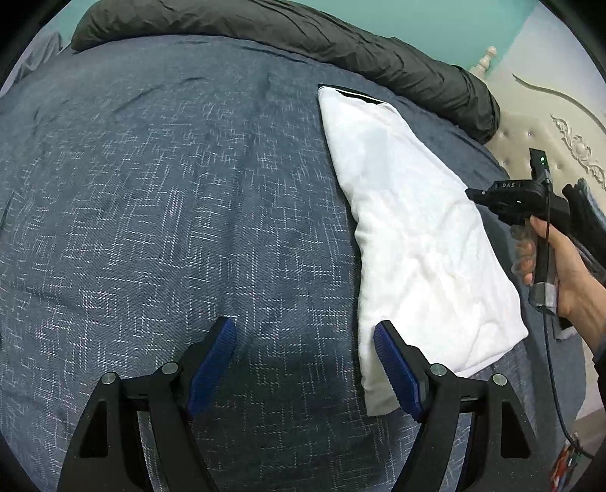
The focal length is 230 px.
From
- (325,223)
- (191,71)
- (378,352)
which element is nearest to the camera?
(378,352)

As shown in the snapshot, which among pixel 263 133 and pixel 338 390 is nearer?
pixel 338 390

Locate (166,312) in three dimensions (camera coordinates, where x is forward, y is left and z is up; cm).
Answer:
(10.9, 7.4, -2.9)

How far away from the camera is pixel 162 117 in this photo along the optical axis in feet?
0.632

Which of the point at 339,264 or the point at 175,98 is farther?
the point at 175,98

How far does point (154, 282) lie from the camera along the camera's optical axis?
0.114m

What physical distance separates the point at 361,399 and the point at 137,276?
0.501 feet

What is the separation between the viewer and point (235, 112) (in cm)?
23.5

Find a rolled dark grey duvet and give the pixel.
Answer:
(303, 35)

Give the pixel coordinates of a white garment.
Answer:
(409, 228)

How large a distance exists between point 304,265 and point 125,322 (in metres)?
0.118

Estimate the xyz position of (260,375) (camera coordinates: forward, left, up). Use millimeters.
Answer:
(112, 23, -62)

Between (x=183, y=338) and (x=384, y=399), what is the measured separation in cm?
12.0

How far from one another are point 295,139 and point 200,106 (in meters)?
0.131

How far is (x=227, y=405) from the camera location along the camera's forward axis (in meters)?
0.097

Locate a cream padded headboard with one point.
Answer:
(549,124)

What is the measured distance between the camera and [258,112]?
251mm

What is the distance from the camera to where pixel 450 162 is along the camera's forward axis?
472mm

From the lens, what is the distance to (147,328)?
0.101 m

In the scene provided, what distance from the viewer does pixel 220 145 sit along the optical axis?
7.62 inches

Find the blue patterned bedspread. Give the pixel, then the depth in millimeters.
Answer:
(170, 190), 149 millimeters
